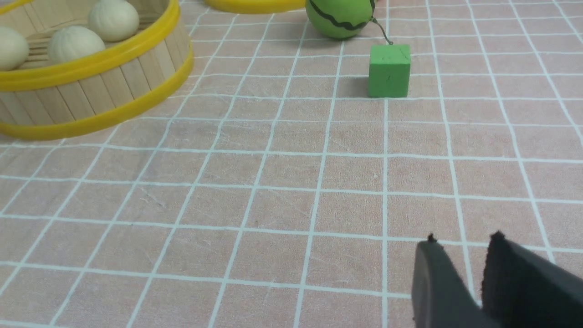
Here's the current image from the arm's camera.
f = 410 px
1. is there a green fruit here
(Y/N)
Y.
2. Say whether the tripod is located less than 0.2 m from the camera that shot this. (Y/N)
No tripod in this image.
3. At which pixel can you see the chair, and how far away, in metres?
No chair visible.
